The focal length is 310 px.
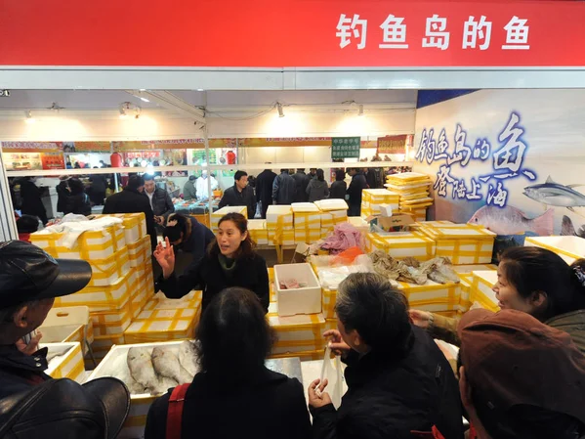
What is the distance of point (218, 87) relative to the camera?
47.9 inches

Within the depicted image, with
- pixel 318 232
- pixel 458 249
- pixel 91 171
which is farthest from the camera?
pixel 91 171

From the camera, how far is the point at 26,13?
109 cm

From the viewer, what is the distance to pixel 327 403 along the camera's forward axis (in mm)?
1177

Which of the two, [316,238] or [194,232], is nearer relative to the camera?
[194,232]

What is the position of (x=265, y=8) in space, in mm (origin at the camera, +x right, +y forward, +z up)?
(-101, 1152, 779)

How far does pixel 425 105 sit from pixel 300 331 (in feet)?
16.9

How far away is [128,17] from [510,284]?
1.85 meters

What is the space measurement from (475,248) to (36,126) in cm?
788

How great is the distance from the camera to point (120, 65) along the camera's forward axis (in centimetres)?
115

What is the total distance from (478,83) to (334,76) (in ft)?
1.93

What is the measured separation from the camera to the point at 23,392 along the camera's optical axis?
60 centimetres

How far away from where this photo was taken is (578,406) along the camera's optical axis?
0.74m

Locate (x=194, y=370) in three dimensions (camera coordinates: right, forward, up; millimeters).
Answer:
(-554, 1770, -854)

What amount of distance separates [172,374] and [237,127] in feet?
17.9

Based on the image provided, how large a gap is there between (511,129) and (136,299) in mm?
4363

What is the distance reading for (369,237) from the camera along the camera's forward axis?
3479 millimetres

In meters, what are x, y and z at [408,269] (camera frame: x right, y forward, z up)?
(1.07, 2.87, -0.46)

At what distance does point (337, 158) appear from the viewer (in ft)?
21.9

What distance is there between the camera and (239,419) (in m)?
0.91

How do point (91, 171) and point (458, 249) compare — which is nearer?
point (458, 249)

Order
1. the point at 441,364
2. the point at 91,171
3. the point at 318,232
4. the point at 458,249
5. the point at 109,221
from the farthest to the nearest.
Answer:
the point at 91,171 → the point at 318,232 → the point at 458,249 → the point at 109,221 → the point at 441,364

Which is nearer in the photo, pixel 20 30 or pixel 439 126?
pixel 20 30
